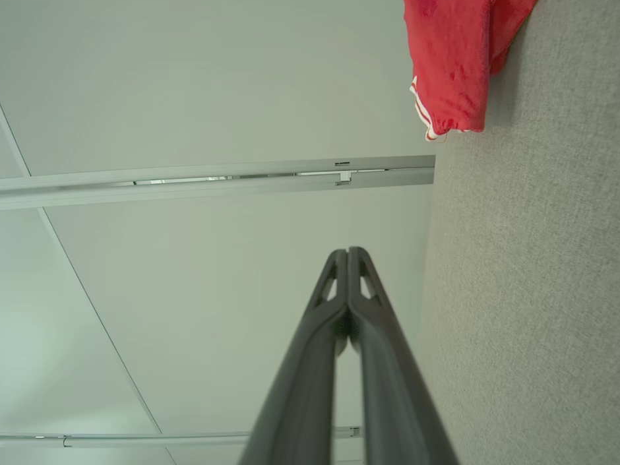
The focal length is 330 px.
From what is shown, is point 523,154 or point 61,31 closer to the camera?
point 523,154

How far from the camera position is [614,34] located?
114 mm

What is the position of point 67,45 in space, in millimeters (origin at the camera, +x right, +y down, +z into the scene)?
(-413, -319, 565)

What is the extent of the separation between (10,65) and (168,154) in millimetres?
301

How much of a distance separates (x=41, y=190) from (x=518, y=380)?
0.859m

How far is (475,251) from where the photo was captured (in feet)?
0.788

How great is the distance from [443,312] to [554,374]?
6.03 inches

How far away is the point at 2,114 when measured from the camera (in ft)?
2.066

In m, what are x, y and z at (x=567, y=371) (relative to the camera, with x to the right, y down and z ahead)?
(0.137, 0.075, 0.160)

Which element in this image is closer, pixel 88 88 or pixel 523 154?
pixel 523 154

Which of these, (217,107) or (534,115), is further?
(217,107)

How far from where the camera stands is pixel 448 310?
0.306 meters

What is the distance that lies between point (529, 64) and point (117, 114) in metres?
0.668

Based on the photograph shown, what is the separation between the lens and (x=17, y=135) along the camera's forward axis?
64.5 centimetres

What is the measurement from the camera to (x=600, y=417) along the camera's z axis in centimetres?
14.2

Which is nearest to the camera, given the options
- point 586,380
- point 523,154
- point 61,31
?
point 586,380

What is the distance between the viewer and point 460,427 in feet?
1.023

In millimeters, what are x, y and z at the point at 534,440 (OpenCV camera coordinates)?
(144, 134, 193)

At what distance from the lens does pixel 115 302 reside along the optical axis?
82.9 cm

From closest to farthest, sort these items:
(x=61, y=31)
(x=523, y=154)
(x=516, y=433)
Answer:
(x=523, y=154) → (x=516, y=433) → (x=61, y=31)

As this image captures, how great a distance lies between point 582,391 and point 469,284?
111 millimetres

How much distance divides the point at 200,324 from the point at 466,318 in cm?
72.7

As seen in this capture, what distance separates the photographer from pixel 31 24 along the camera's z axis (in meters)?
0.554
